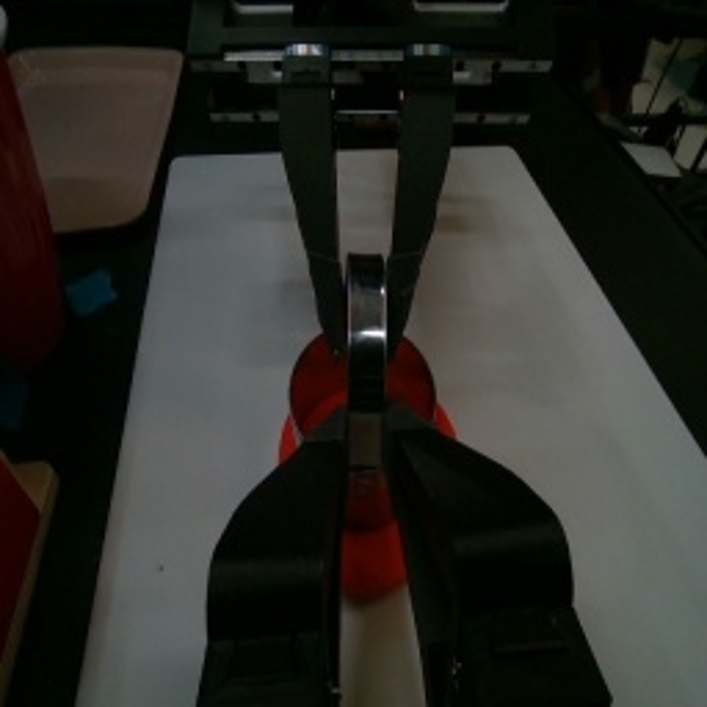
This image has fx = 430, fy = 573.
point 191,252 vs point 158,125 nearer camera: Point 191,252.
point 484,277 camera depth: 0.260 meters.
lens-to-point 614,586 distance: 0.169 meters.
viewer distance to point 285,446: 0.171 meters.
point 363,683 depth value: 0.146 meters.
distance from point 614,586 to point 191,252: 0.243 meters.
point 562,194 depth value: 0.315 meters.
